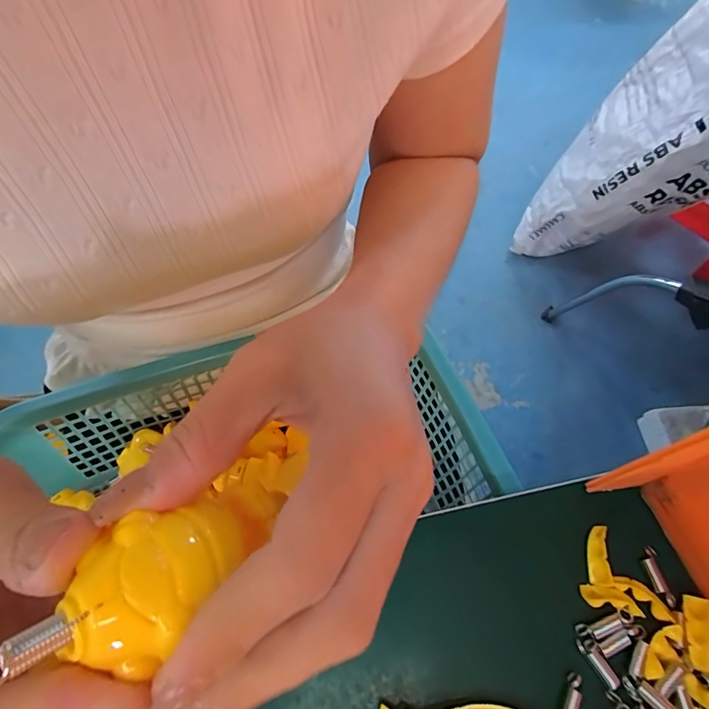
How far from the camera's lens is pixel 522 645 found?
8.18 inches

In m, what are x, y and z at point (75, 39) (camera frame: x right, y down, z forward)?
(-0.077, -0.086, 0.115)

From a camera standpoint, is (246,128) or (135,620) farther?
(246,128)

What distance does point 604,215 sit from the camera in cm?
104.5

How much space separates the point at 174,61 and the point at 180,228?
2.23 inches

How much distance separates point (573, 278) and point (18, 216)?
1.357m

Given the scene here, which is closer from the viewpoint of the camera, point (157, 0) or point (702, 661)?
point (157, 0)

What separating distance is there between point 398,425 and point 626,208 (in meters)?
1.164

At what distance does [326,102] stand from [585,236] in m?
1.195

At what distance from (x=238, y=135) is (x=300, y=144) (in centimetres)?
2.3

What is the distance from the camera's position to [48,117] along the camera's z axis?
12.5 cm

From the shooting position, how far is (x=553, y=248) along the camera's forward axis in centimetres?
121.1

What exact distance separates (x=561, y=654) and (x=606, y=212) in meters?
1.096

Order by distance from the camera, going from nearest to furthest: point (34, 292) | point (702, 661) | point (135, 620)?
point (135, 620)
point (34, 292)
point (702, 661)

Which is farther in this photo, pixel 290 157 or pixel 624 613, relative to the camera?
pixel 624 613

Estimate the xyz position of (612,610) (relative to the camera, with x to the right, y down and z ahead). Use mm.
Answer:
(130, 129, 211)

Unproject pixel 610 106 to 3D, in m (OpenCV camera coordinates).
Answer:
(0.630, -0.611, 1.035)

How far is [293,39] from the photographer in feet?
0.454

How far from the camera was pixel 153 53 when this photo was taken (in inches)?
4.93

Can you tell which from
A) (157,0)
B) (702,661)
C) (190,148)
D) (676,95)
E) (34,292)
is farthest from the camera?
(676,95)

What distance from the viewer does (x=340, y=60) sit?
147 mm

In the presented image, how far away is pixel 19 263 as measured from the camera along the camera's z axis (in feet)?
0.512

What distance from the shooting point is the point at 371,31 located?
14.3 cm
